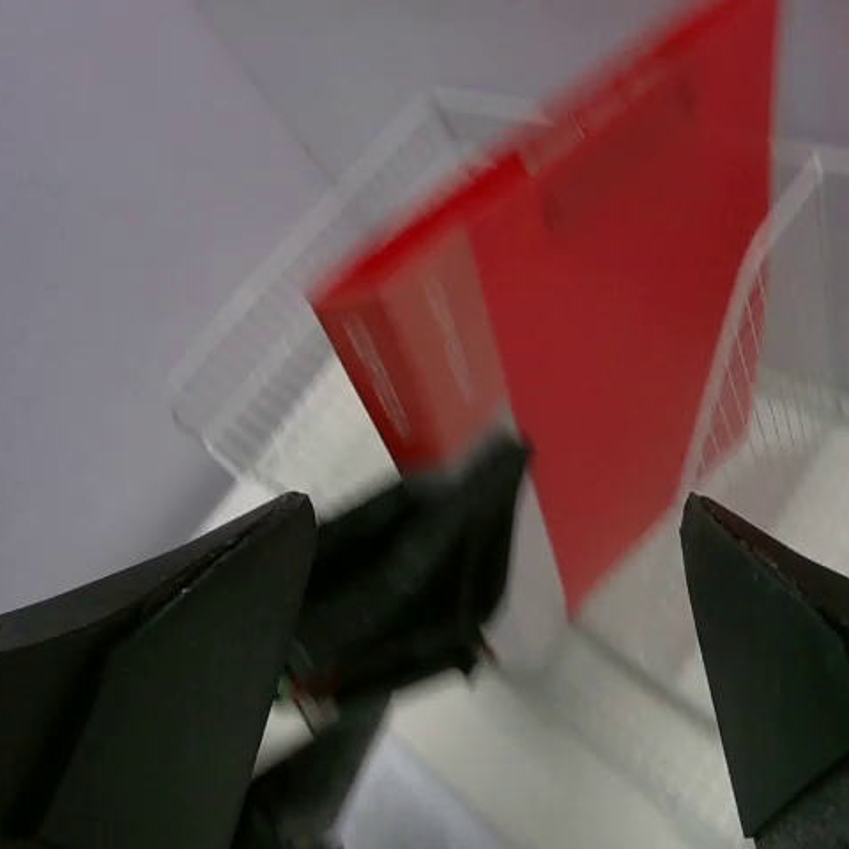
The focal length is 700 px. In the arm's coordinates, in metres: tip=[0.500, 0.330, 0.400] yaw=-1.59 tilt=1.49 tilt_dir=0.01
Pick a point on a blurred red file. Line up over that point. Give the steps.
Blurred red file: pixel (650, 283)
Going straight down, the gripper lands at: (740, 770)
Gap right in the image ≈ 0.023 m (measured parallel to the ground, though from here the point appears left of the landing spot)
Gap up in the image ≈ 0.169 m
Image right, in the arm's axes = (cos(yaw), sin(yaw)) = (cos(-1.59), sin(-1.59)) = (-0.019, -1.000)
Image up, in the arm's axes = (-sin(yaw), cos(yaw)) = (1.000, -0.019)
Move = gap right × image right + gap up × image up = 0.023 × (-0.019, -1.000) + 0.169 × (1.000, -0.019) = (0.169, -0.026) m
Goal = tip + move = (0.500, 0.330) + (0.169, -0.026) = (0.669, 0.304) m
Distance to move = √(0.169² + (-0.026)²) = 0.171 m
Lined up before moving (within 0.02 m)? 0.171 ≥ 0.02, so no
